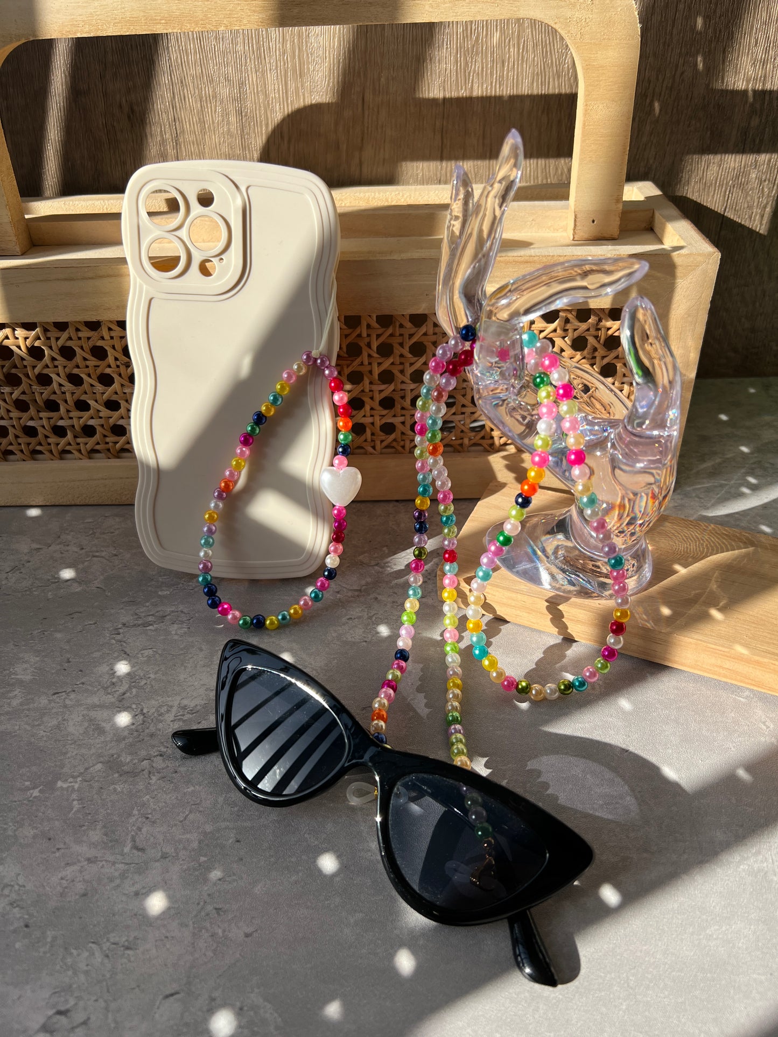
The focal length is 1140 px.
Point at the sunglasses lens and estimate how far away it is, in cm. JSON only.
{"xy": [461, 843], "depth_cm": 36.3}
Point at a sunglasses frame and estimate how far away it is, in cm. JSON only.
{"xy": [386, 780], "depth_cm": 37.7}
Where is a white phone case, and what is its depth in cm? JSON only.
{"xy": [230, 358], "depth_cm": 46.0}
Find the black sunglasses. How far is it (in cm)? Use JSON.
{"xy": [415, 799], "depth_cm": 37.1}
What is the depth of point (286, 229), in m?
0.440
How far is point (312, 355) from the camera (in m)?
0.451
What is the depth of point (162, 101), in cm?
53.7
